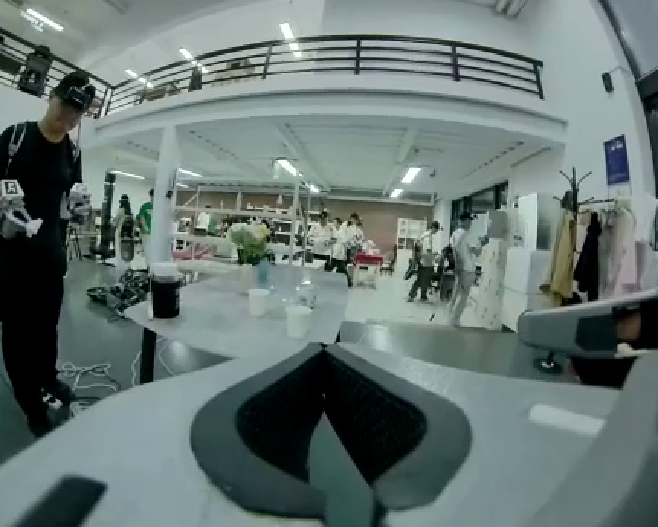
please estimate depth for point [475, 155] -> 11.1 ft
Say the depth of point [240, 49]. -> 8.1 ft
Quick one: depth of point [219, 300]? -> 2.6 ft
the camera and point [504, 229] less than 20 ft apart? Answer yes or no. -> yes
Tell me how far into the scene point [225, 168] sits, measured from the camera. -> 15.2 ft
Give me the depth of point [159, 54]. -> 9.0 ft
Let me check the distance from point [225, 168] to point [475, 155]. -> 16.8 ft
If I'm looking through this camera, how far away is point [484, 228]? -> 10.0 ft
